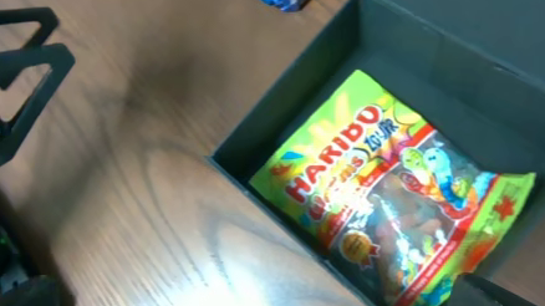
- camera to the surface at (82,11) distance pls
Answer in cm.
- 50.4 centimeters.
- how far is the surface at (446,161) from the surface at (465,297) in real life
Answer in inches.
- 10.2 inches.
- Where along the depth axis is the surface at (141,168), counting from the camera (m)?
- 0.414 meters.
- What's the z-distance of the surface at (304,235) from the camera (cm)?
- 34.3 centimeters.
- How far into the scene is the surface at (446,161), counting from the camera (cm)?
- 32.9 centimeters.
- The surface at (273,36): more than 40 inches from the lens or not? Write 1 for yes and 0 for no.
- 0
